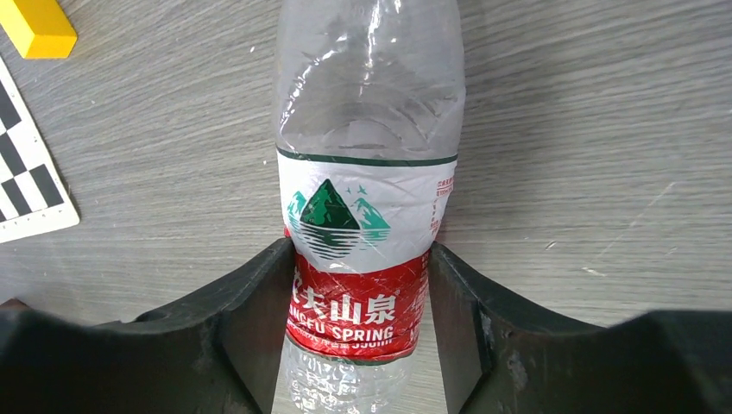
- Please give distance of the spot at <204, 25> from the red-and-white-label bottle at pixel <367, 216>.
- 5.7 inches
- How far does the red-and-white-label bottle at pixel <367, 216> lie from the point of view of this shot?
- 4.9 inches
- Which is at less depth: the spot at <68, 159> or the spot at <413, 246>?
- The spot at <413, 246>
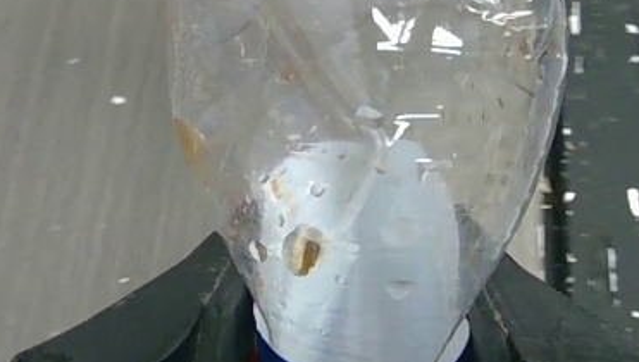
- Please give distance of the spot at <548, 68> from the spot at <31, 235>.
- 10.6 inches
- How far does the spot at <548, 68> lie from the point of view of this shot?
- 3.6 inches
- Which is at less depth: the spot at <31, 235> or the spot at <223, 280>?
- The spot at <223, 280>
